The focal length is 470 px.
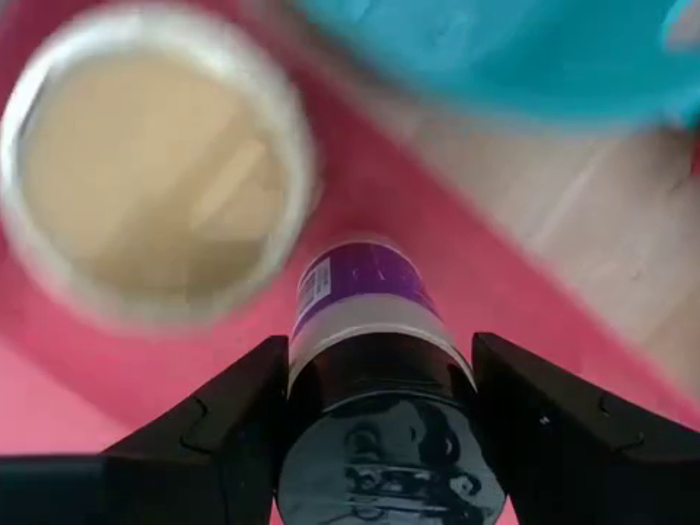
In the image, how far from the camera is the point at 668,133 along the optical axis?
19.7 centimetres

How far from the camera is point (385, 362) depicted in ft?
0.263

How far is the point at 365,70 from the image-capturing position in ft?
0.618

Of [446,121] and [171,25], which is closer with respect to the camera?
[171,25]

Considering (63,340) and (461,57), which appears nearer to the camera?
(461,57)

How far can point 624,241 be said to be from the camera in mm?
207

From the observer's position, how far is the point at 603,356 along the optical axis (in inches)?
8.64

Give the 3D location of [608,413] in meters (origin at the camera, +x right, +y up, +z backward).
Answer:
(0.036, -0.021, -0.067)

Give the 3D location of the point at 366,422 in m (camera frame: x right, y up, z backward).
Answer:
(0.003, -0.025, -0.075)

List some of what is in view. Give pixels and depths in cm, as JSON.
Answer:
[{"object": "purple label", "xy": [369, 273], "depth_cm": 11.6}, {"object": "round tan-rimmed container", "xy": [152, 178], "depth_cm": 8.7}]

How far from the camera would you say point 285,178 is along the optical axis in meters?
0.088

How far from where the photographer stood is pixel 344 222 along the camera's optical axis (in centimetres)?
20.3

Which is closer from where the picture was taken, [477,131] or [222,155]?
[222,155]

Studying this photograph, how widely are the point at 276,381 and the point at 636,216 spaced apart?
0.609 feet

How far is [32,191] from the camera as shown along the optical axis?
8.7 centimetres

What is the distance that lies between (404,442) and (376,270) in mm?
50

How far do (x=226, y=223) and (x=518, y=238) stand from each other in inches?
6.04

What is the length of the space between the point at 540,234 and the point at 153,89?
17.2 cm
